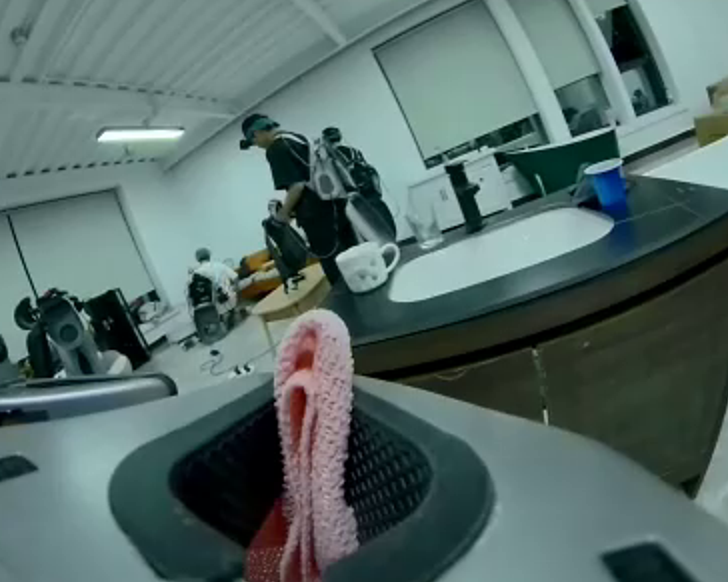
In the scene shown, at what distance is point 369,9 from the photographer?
8.696 feet

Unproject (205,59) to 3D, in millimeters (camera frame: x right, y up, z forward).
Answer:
(-1602, 2374, 2246)

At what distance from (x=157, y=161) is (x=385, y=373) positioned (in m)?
5.604

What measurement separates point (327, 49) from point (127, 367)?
4524 mm

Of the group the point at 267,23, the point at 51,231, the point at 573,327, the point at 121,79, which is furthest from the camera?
the point at 51,231

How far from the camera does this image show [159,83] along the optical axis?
87.29 inches

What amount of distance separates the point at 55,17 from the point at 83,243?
326.7 centimetres

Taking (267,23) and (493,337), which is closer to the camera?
(493,337)

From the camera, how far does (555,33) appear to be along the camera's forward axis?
8.650 ft

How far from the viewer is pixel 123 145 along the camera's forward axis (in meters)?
3.073

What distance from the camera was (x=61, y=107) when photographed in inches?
57.45

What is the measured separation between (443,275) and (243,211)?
442.3 centimetres

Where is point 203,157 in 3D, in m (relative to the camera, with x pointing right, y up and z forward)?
(-2.591, 2.118, 4.097)

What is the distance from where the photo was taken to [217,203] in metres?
4.373

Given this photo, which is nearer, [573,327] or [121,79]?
[573,327]

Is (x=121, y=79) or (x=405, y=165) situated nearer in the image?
(x=121, y=79)

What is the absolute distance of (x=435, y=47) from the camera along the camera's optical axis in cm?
304.0

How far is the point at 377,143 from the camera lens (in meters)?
3.636

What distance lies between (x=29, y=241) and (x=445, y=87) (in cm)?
577.4

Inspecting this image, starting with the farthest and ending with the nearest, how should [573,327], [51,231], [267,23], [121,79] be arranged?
[51,231], [267,23], [121,79], [573,327]

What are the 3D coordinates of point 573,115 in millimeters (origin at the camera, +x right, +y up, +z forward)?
(2711, 2008, 3080)

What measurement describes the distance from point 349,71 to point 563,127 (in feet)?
9.181

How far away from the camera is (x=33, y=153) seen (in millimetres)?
1931
